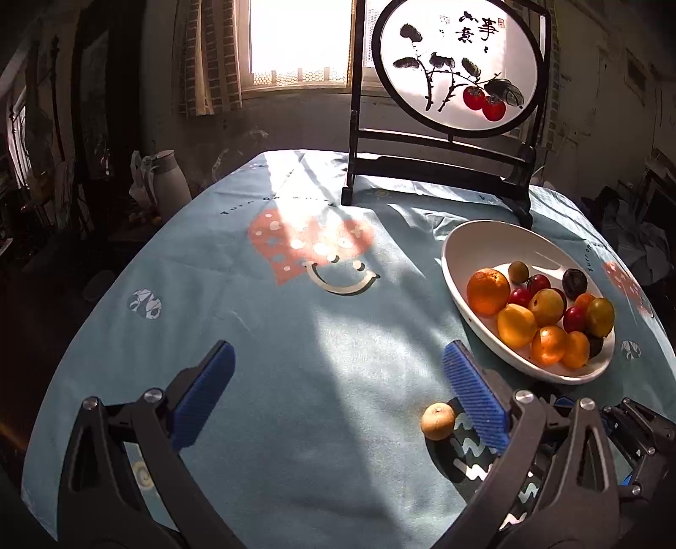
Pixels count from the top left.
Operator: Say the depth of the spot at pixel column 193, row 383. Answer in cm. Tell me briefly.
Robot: The range from the camera to the spot at pixel column 193, row 383 is 7 centimetres.
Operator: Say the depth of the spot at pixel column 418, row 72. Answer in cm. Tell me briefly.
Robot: The range from the camera to the spot at pixel column 418, row 72 is 33 centimetres.
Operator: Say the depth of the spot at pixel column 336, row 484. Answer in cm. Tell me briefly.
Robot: The range from the camera to the spot at pixel column 336, row 484 is 13 centimetres.
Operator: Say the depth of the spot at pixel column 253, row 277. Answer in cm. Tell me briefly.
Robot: The range from the camera to the spot at pixel column 253, row 277 is 26 centimetres.
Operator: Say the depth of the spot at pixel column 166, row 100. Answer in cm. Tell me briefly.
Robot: The range from the camera to the spot at pixel column 166, row 100 is 87 centimetres.
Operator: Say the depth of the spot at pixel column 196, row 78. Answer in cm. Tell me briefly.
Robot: The range from the camera to the spot at pixel column 196, row 78 is 66 centimetres.
